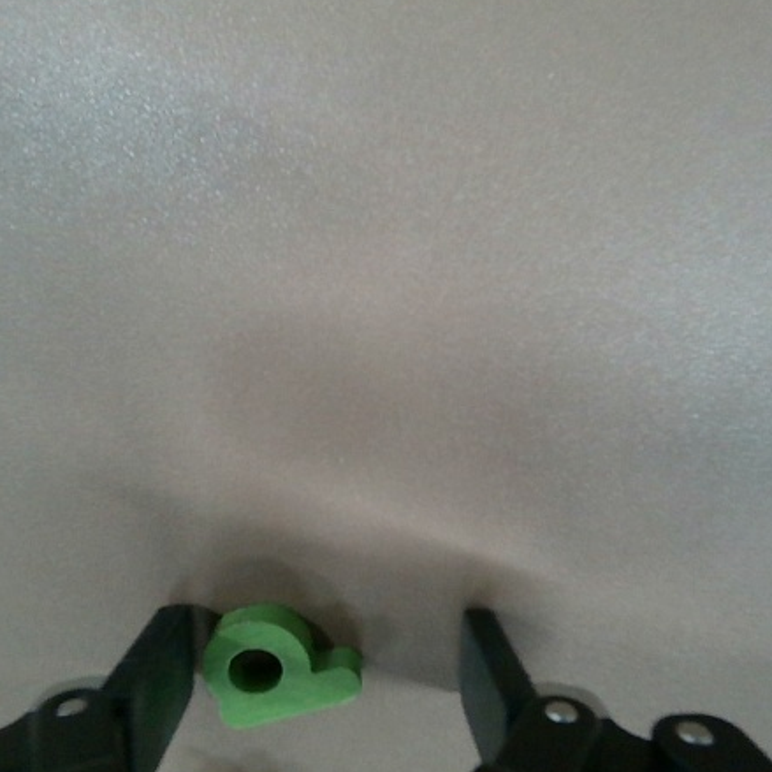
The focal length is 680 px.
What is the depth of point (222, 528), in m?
0.148
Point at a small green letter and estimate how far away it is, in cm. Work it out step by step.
Position in the image: (266, 669)
Edge pixels: (266, 604), (294, 715)
Size in the image = sqrt((294 - 266)^2 + (715 - 604)^2) = 114 px
Real size ≈ 2.5 cm
Depth = focal length * real size / size in the image = 680 * 2.5 / 114 = 14.9 cm
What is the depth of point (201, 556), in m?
0.149
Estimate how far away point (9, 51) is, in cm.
13.1
